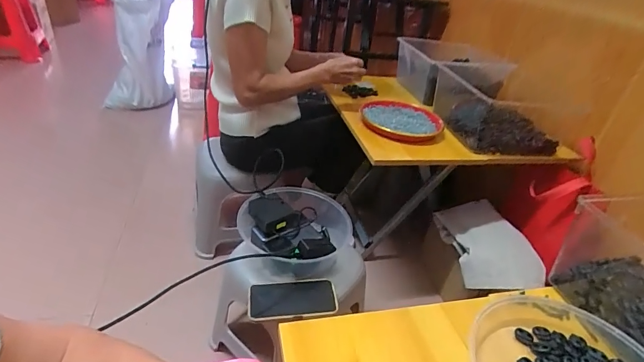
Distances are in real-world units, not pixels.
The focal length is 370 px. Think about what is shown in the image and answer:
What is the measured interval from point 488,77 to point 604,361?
89.6 cm

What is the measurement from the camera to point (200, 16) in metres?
2.370

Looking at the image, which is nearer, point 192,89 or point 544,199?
point 544,199

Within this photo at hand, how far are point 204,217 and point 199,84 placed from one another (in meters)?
1.125

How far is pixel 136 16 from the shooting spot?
1.817 metres

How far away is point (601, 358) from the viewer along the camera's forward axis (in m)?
0.432

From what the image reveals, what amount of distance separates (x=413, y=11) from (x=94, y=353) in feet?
6.752

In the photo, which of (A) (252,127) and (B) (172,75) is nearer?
(A) (252,127)

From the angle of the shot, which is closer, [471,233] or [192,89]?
[471,233]

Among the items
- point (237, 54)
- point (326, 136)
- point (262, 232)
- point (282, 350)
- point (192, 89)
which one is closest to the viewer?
point (282, 350)

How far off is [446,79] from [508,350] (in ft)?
2.730

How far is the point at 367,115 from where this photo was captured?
939mm

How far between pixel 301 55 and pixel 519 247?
31.84 inches

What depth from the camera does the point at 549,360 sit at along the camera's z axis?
0.430m

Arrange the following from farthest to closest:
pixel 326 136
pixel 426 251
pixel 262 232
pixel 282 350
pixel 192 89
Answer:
pixel 192 89, pixel 426 251, pixel 326 136, pixel 262 232, pixel 282 350

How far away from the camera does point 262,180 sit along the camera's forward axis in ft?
3.567

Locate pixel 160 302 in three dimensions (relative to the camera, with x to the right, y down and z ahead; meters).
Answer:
(-0.500, 0.376, 1.138)

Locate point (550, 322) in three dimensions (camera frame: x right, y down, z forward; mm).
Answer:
(307, 190, 494)

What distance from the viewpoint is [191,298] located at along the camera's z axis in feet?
3.675

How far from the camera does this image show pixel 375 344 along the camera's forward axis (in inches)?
16.45

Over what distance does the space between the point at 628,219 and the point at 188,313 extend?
1142 mm

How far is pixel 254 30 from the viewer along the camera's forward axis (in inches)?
31.71

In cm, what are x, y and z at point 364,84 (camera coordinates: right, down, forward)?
(14.7, -33.4, 127.4)
